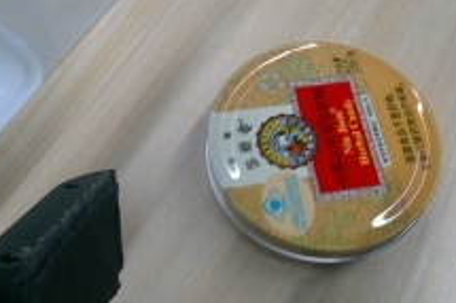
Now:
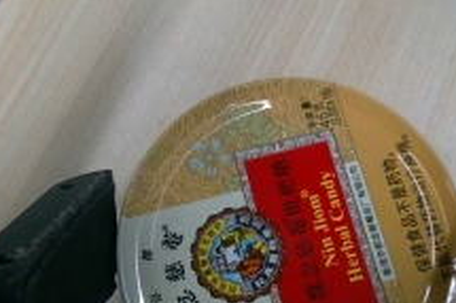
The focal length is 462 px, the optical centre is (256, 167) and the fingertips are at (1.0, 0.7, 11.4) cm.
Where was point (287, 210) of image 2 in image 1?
[321, 119]
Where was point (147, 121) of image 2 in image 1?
[221, 75]
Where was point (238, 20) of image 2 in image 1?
[288, 20]
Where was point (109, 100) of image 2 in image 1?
[194, 63]
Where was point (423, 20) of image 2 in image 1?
[418, 31]
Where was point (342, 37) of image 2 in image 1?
[361, 37]
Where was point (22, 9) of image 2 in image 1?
[137, 1]
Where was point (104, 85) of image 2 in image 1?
[192, 53]
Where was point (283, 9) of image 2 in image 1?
[320, 16]
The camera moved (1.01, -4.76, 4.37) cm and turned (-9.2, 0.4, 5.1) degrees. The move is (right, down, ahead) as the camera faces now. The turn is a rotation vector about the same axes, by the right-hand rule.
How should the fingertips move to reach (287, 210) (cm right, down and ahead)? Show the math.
Same point in image 1: (321, 119)
Lens distortion: small
With the camera's turn undone = (321, 119) rotated by (9.2, -0.4, -5.1) degrees = (312, 37)
Parallax in y = 37 - 210 = -173 px
Pixels from centre = 37 - 167 = -130 px
Depth = (focal length * move down - pixels from centre * move ahead) / parallax = (462 * (-4.76) - (-130) * 4.37) / (-173) = (-2199.12 - (-568.1)) / (-173) = -1631.02 / (-173) = 9.4 cm
Right of the camera = (x - centre x) * depth / focal length = (287 - 256) * 9.4 / 462 = 0.6 cm
Down from the camera = (y - centre y) * depth / focal length = (210 - 167) * 9.4 / 462 = 0.9 cm
Offset = (right, down, depth) - fingertips = (0.6, 0.9, 9.4) - (1.0, 0.7, 11.4) = (-0.4, 0.2, -2.0) cm
Between the fingers? yes
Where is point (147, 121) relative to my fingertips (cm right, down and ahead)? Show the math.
Same point in image 1: (221, 75)
Lens distortion: small
With the camera's turn undone = (221, 75) rotated by (9.2, -0.4, -5.1) degrees = (204, -1)
Parallax in y = -1 - 121 = -122 px
Pixels from centre = -1 - 167 = -168 px
Depth = (focal length * move down - pixels from centre * move ahead) / parallax = (462 * (-4.76) - (-168) * 4.37) / (-122) = (-2199.12 - (-734.16)) / (-122) = -1464.96 / (-122) = 12.0 cm
Right of the camera = (x - centre x) * depth / focal length = (147 - 256) * 12.0 / 462 = -2.8 cm
Down from the camera = (y - centre y) * depth / focal length = (121 - 167) * 12.0 / 462 = -1.2 cm
Offset = (right, down, depth) - fingertips = (-2.8, -1.2, 12.0) - (1.0, 0.7, 11.4) = (-3.8, -1.9, 0.6) cm
Between the fingers? maybe
